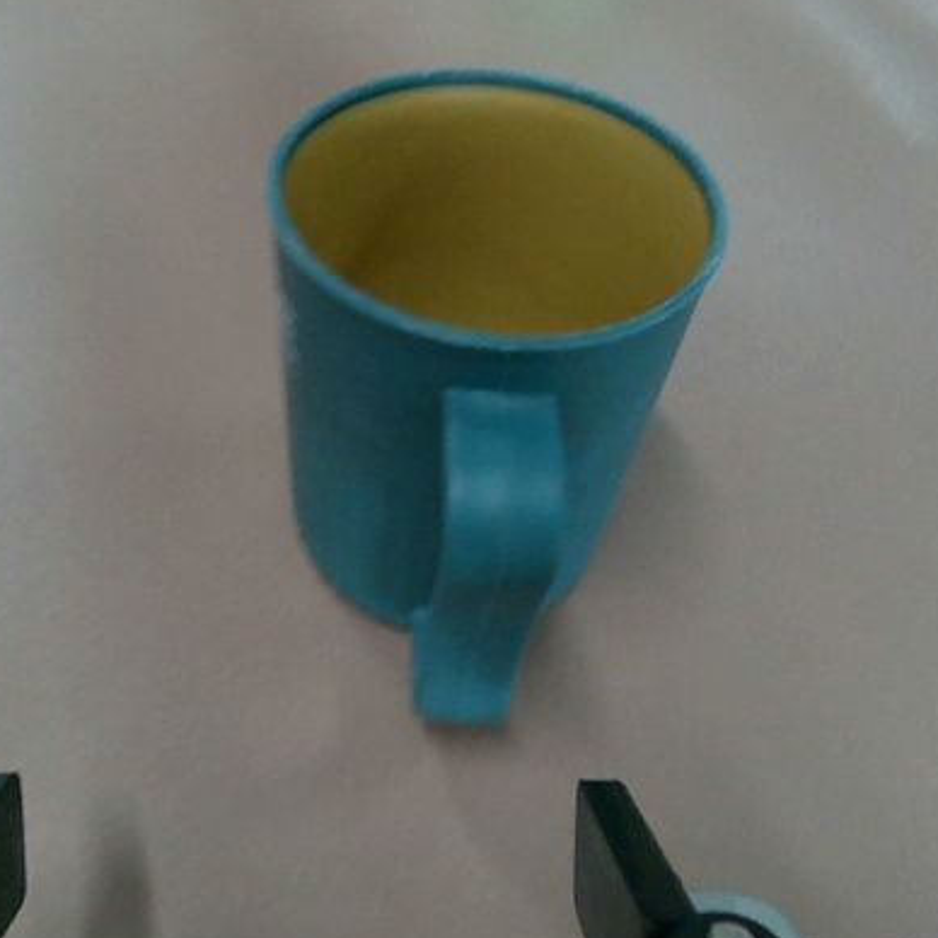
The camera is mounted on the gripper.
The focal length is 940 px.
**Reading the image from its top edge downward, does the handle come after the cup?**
Yes.

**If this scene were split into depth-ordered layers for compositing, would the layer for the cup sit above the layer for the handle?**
No.

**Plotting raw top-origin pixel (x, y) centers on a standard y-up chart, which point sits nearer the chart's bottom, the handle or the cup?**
The cup.

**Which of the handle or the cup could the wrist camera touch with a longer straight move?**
The cup.

